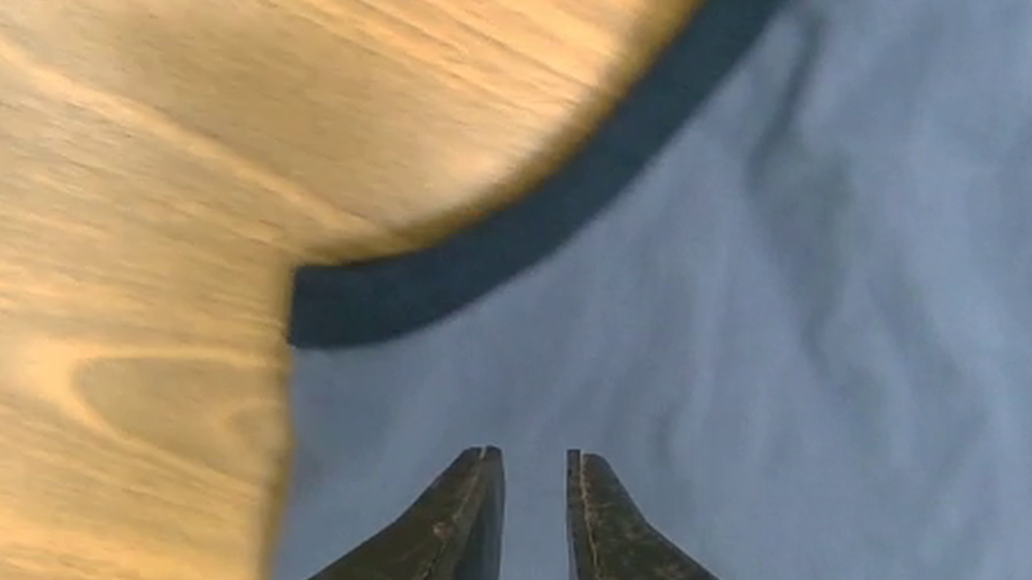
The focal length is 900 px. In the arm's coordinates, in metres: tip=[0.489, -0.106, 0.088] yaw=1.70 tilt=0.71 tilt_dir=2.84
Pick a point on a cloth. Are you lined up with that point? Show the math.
Cloth: pixel (907, 294)
Going straight down, the gripper lands at: (446, 371)
Error right in the picture ≈ 0.129 m
Error up in the picture ≈ 0.010 m
Picture right, in the arm's axes = (cos(yaw), sin(yaw)) = (cos(1.70), sin(1.70)) = (-0.129, 0.992)
Picture up, in the arm's axes = (-sin(yaw), cos(yaw)) = (-0.992, -0.129)
Move = error right · picture right + error up · picture up = 0.129 · (-0.129, 0.992) + 0.010 · (-0.992, -0.129) = (-0.027, 0.127) m
Target = tip + move = (0.489, -0.106) + (-0.027, 0.127) = (0.462, 0.021) m
Length of the move = √((-0.027)² + 0.127²) = 0.130 m
Lined up (within 0.02 m)? 0.130 ≥ 0.02, so no
